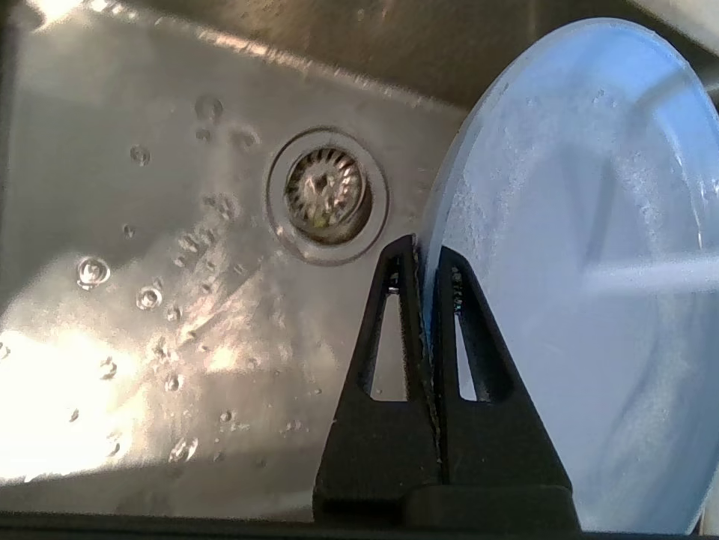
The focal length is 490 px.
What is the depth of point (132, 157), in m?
0.33
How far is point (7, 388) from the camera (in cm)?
30.1
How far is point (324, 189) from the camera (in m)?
0.42
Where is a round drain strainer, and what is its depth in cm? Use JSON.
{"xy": [325, 184], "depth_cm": 41.7}
